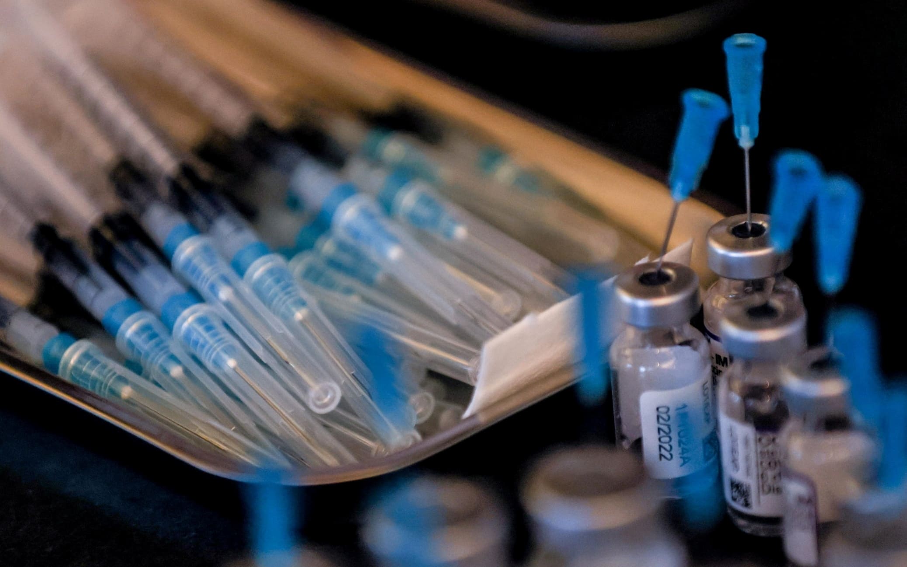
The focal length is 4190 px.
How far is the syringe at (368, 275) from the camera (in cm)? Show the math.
Opposite edges: (294, 241), (517, 320)
True span: about 3.9 cm
Span in the image = sqrt((517 - 294)^2 + (320 - 241)^2) = 237 px
Distance from the camera = focal length * true span / span in the image = 4190 * 3.9 / 237 = 68.9 cm
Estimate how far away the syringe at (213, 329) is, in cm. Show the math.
Opposite edges: (99, 221), (327, 465)
True span: about 5.3 cm
Span in the image = sqrt((327 - 99)^2 + (465 - 221)^2) = 334 px
Distance from the camera = focal length * true span / span in the image = 4190 * 5.3 / 334 = 66.5 cm
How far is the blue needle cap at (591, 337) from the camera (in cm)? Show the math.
Opposite edges: (592, 270), (593, 404)
True span: about 2.1 cm
Span in the image = sqrt((593 - 592)^2 + (404 - 270)^2) = 134 px
Distance from the camera = focal length * true span / span in the image = 4190 * 2.1 / 134 = 65.7 cm
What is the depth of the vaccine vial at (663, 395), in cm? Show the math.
Opposite edges: (656, 261), (672, 499)
True span: about 3.6 cm
Span in the image = sqrt((672 - 656)^2 + (499 - 261)^2) = 239 px
Distance from the camera = focal length * true span / span in the image = 4190 * 3.6 / 239 = 63.1 cm
